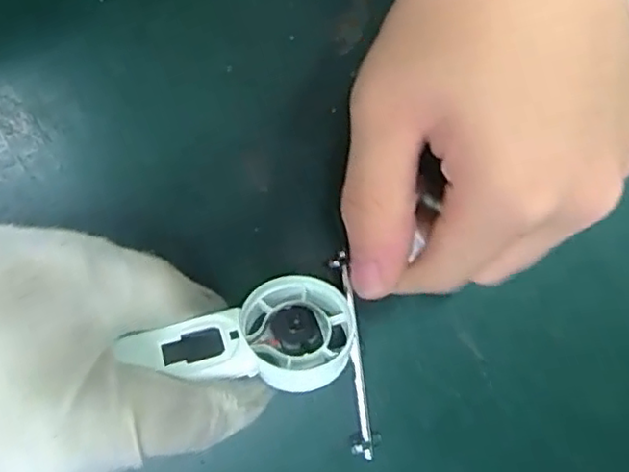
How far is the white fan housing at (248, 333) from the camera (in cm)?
22.2
